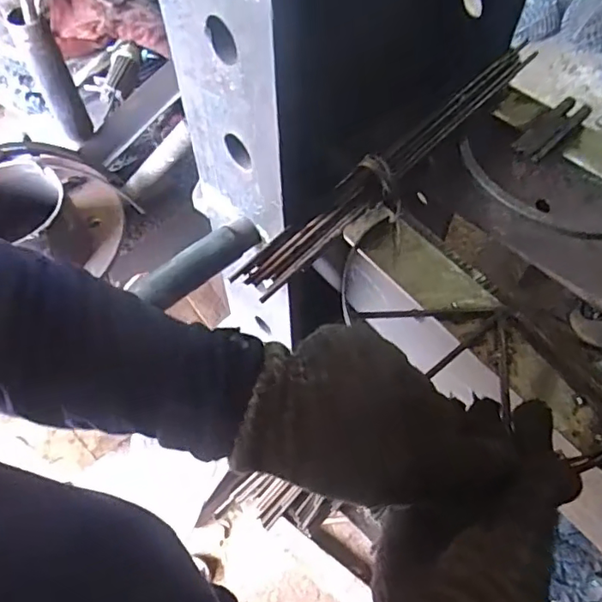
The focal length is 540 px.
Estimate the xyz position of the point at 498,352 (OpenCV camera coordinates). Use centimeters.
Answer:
(14.0, 3.7, 38.1)

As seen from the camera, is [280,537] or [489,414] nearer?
[489,414]

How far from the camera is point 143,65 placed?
805 millimetres

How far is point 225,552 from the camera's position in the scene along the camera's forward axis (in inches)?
46.96

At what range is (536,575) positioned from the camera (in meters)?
0.278

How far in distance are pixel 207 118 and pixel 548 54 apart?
2133 mm

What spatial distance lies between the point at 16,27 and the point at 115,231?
234 millimetres

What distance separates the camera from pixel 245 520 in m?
1.217

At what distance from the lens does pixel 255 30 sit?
0.315 meters

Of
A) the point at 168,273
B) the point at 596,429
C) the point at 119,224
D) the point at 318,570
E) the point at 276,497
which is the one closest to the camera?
the point at 596,429

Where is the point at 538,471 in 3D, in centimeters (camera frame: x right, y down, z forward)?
(13.8, 9.9, 31.3)

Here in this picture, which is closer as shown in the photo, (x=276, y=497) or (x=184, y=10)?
(x=184, y=10)

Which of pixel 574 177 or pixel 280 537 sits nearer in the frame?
pixel 574 177

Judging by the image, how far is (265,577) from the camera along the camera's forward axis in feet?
3.827

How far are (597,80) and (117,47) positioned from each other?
1.879 meters

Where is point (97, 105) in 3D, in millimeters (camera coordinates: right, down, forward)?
(-303, -292, 801)

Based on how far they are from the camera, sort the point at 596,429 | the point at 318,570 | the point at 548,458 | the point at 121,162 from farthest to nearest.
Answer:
the point at 318,570 → the point at 121,162 → the point at 596,429 → the point at 548,458

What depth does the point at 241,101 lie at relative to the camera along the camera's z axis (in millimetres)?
376

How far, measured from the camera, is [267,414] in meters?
0.292

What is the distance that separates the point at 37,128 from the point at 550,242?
0.741m

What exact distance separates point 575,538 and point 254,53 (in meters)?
0.847

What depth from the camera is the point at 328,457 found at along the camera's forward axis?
29.5 centimetres

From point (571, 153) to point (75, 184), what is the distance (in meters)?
0.527
